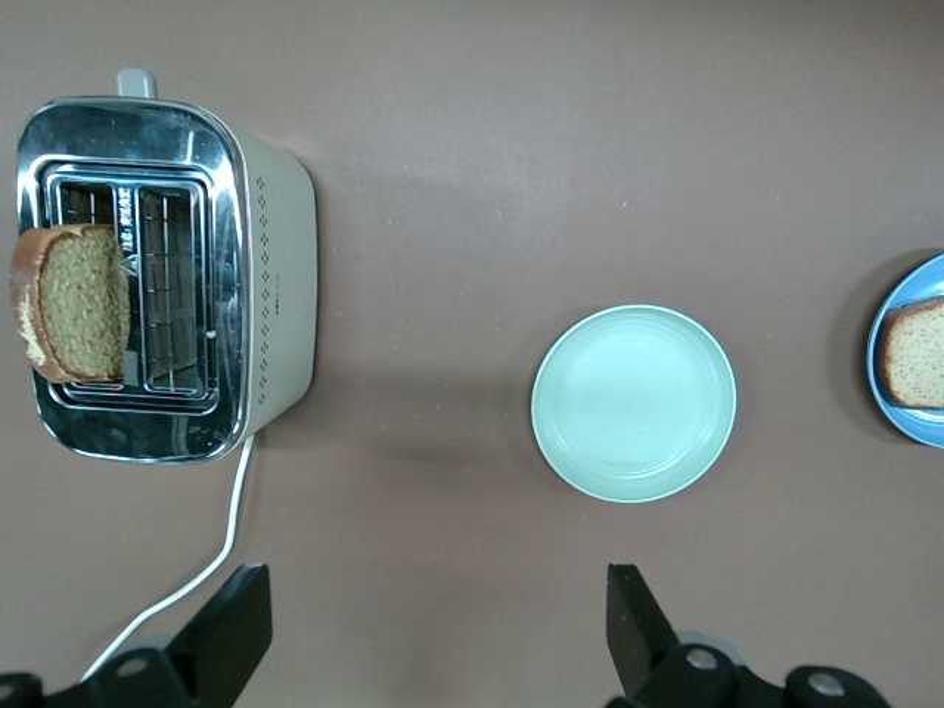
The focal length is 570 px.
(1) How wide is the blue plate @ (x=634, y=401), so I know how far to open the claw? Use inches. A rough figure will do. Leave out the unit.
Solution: 8
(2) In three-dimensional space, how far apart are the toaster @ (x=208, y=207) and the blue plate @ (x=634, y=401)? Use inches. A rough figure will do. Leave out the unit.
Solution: 16
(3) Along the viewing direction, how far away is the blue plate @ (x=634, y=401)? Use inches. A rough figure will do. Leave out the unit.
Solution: 23
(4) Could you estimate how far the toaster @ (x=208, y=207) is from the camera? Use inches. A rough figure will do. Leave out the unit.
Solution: 15
